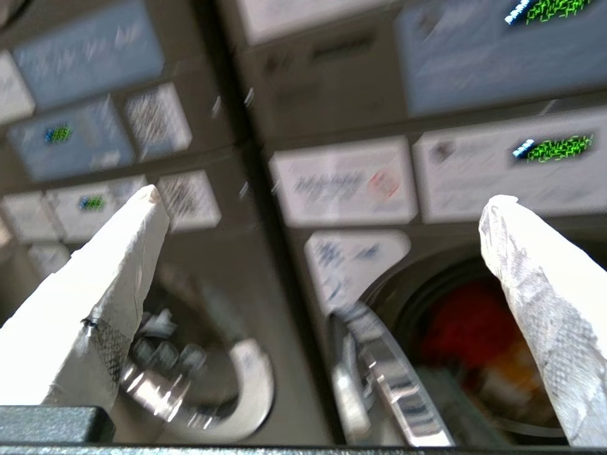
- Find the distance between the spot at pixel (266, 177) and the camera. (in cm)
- About 54.5 centimetres from the camera.
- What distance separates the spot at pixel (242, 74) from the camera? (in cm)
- The depth is 48.0 centimetres.
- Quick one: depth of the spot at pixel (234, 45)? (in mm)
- 462 millimetres from the camera.
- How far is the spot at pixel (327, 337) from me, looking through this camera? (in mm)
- That's 635 millimetres.
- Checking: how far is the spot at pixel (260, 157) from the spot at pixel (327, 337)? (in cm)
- I'd say 29.4 centimetres.
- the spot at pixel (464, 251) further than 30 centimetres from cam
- Yes
